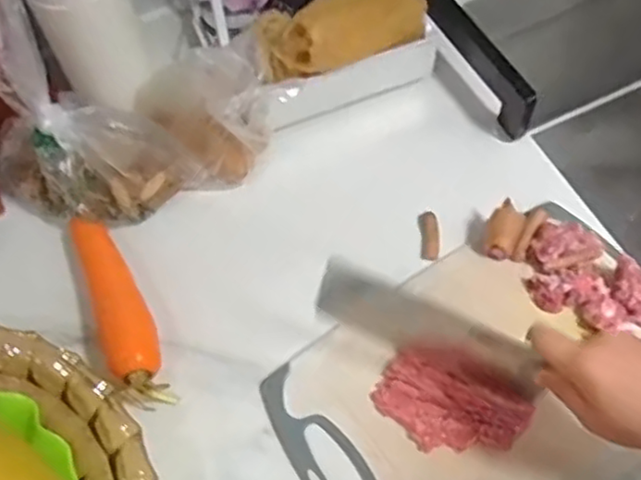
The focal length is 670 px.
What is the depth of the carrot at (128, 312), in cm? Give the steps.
Endpoints: (96, 222), (147, 407)
Physical span: about 16.7 cm
Apparent span = sqrt((147 - 96)^2 + (407 - 222)^2) = 192 px
Depth = focal length * physical span / apparent span = 670 * 16.7 / 192 = 58.3 cm
